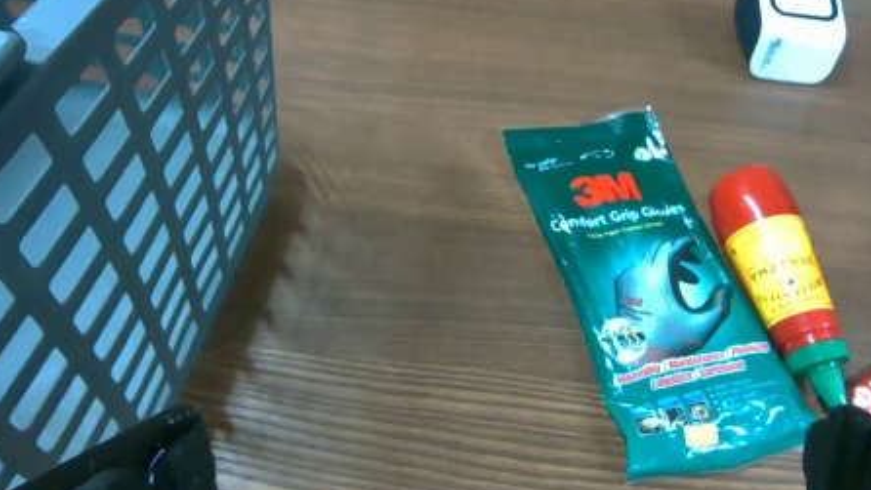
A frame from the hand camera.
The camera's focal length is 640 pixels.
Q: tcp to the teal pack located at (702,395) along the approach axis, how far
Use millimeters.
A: 234 mm
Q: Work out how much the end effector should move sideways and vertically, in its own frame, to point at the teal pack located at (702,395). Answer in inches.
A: Right: 4.5 in; down: 8.0 in
